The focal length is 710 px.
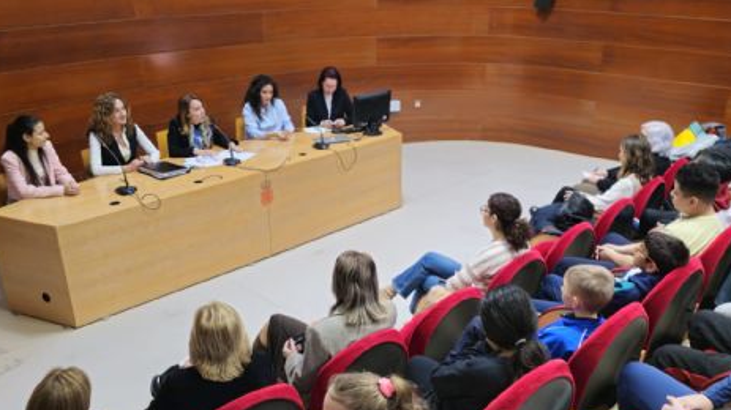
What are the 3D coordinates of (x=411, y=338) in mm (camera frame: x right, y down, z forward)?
(191, 555, 2924)

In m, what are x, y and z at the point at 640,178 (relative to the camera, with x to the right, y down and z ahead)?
(1.76, -0.17, 4.51)

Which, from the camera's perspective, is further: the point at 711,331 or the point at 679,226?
the point at 679,226

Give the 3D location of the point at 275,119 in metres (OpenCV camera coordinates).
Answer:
(-0.77, -0.74, 6.16)

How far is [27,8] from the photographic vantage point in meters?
5.53

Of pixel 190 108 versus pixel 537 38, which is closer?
pixel 190 108

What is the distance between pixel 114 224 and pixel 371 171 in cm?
226

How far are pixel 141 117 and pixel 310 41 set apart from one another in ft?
6.35

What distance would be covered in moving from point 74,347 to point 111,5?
3.14 metres

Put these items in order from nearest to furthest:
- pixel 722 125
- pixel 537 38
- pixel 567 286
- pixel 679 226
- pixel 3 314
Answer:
pixel 567 286 → pixel 679 226 → pixel 3 314 → pixel 722 125 → pixel 537 38

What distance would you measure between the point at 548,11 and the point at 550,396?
6.28 metres

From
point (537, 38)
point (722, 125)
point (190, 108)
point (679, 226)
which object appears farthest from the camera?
point (537, 38)

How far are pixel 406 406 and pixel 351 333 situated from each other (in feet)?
2.97

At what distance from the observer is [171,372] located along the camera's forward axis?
8.28 ft

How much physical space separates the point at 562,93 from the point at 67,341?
5.71 meters

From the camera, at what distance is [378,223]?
593cm

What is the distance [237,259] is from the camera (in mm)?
5101

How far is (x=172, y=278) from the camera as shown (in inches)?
187

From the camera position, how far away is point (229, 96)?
273 inches

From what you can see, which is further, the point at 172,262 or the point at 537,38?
the point at 537,38

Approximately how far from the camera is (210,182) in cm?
484

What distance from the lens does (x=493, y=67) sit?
807 centimetres

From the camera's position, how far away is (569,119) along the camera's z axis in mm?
7790
